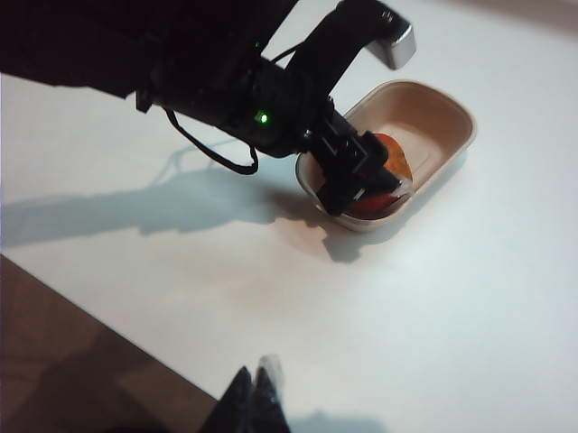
Query: Is the surface at (46, 264) set back farther from the camera than the surface at (563, 402)?
[1] No
[2] Yes
Result: 2
Query: Is the lunchbox seen at (442, 108) set back farther from the camera than the surface at (329, 15)?
[1] No
[2] Yes
Result: 2
Query: Is the surface at (412, 333) set back farther from the camera than the surface at (558, 182)?
[1] Yes
[2] No
Result: 2
Query: How far does the camera sit from the surface at (384, 335)?
[1] 105.6 centimeters
[2] 35.5 centimeters
[3] 61.2 centimeters
Result: 2
Query: Camera distance of the surface at (348, 416)?
[1] 61.9 centimeters
[2] 32.4 centimeters
Result: 2
Query: The lunchbox seen at (442, 108) is how far from the surface at (348, 416)?
[1] 64.2 centimeters
[2] 31.4 centimeters
Result: 2
